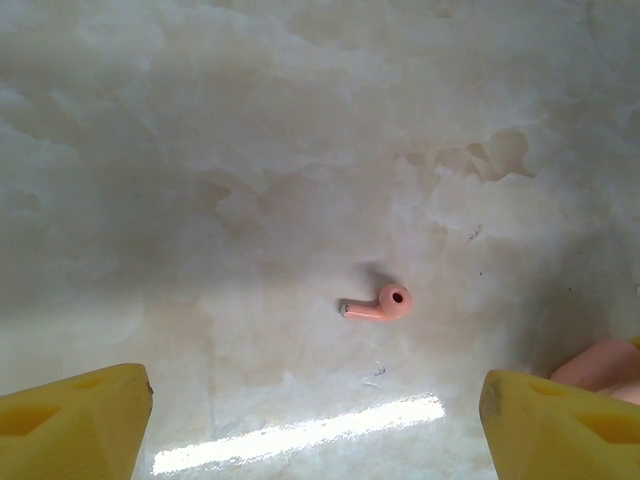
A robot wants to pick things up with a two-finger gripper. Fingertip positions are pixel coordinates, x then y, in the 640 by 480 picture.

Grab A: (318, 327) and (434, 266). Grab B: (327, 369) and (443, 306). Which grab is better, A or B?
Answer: A

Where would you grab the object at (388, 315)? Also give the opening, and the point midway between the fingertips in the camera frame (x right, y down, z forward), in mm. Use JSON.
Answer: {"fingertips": [[330, 342], [431, 271]], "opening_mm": 60, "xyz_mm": [32, 28, 180]}

